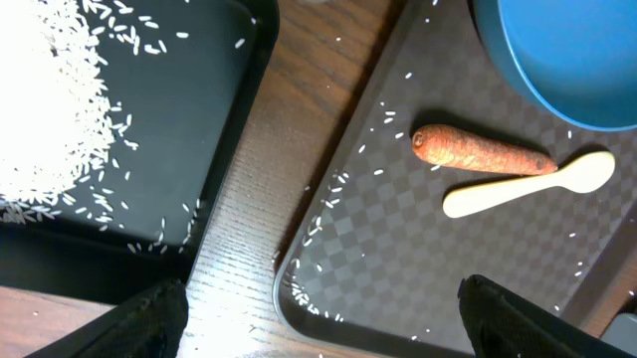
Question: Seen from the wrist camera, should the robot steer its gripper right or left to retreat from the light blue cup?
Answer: left

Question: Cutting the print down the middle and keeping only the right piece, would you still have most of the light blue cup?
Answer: yes

